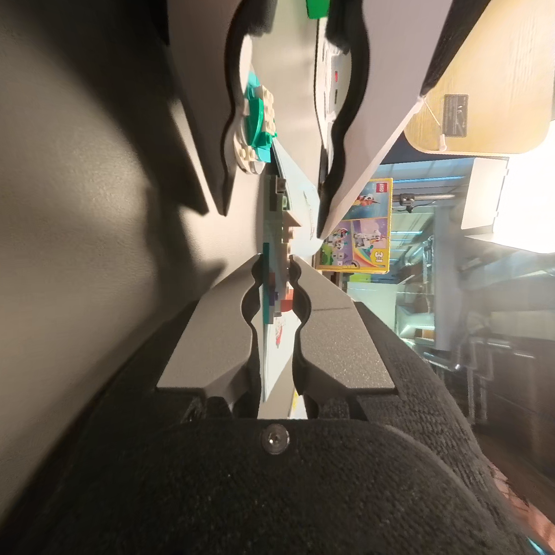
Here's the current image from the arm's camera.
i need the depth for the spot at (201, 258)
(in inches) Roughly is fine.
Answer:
5 in
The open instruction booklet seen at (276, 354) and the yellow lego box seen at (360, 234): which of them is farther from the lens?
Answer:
the yellow lego box
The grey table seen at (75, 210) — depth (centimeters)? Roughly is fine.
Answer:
6 cm
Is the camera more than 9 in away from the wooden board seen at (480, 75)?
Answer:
yes
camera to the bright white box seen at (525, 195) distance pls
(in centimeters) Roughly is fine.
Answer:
49 cm
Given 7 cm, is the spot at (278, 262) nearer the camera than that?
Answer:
no
